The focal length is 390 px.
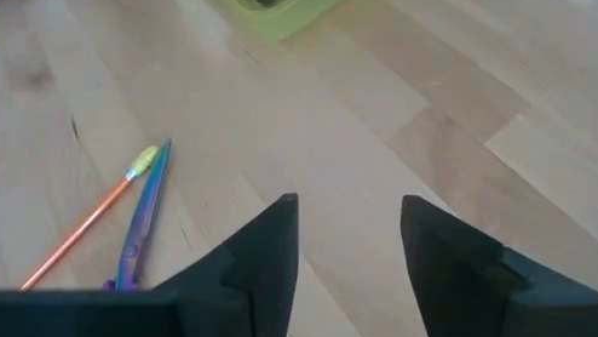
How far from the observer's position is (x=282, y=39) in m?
0.345

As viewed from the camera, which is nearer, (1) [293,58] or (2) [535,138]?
(2) [535,138]

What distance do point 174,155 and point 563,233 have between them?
276mm

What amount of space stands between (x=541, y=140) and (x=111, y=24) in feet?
1.352

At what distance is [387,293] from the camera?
236 mm

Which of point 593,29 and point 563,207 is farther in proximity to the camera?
point 593,29

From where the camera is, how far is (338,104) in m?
0.303

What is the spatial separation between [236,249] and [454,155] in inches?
8.75

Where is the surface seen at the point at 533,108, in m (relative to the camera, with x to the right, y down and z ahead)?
(0.162, -0.041, 0.263)

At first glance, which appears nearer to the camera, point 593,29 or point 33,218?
point 593,29

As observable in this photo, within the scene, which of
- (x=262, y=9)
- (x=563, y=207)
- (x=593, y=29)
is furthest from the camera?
(x=262, y=9)

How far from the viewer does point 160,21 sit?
0.396 metres

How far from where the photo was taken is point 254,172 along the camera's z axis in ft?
0.965

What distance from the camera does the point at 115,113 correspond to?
0.355 meters

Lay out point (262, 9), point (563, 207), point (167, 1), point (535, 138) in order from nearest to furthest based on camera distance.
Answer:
1. point (563, 207)
2. point (535, 138)
3. point (262, 9)
4. point (167, 1)

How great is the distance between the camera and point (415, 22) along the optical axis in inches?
12.55

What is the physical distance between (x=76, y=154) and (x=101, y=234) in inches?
3.35

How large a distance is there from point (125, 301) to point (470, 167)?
0.838 feet

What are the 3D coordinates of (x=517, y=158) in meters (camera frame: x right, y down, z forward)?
(0.144, -0.007, 0.251)

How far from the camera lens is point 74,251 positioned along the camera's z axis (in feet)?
0.992

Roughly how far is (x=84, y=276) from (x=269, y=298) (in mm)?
270

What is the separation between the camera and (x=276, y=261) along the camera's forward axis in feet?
0.249

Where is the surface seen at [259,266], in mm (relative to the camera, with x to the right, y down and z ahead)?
(-7, 16, 68)
